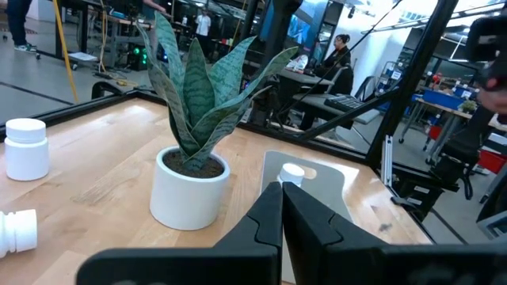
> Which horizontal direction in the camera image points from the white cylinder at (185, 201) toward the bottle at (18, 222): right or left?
left
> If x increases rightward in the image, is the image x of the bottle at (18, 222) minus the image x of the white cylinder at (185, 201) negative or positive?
negative
